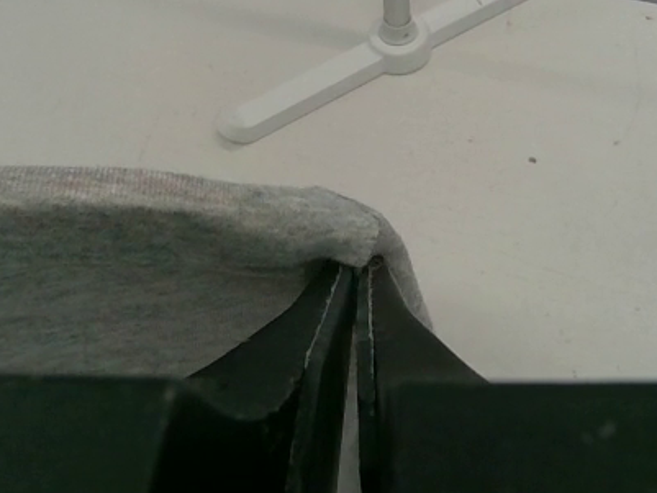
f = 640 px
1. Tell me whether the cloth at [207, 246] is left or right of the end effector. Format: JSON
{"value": "left"}
